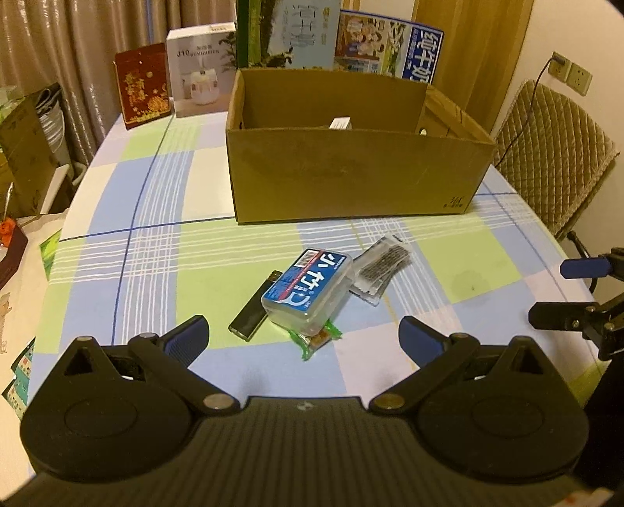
Prompt: the depth at point (504, 303)? Roughly is fine.
Response: Approx. 0.29 m.

Prompt: Find the distance between the open brown cardboard box at pixel (351, 176) and the camera. Roughly is fine.
Response: Approx. 0.31 m.

Prompt: What's the camera depth reading for point (459, 220)? Roughly is fine.
Response: Approx. 0.39 m.

Prompt: The checked bench at pixel (164, 250) — depth? Roughly is fine.
Response: Approx. 0.31 m.

Prompt: Please report the distance between the lens and point (243, 211). Roughly is fine.
Response: Approx. 0.33 m.

Prompt: What's the camera depth reading for the green snack wrapper at pixel (316, 339)? Roughly is fine.
Response: Approx. 0.25 m.

Prompt: Which of the black lighter at pixel (256, 308) and point (541, 141) is at the greater distance from the camera?
Response: Point (541, 141).

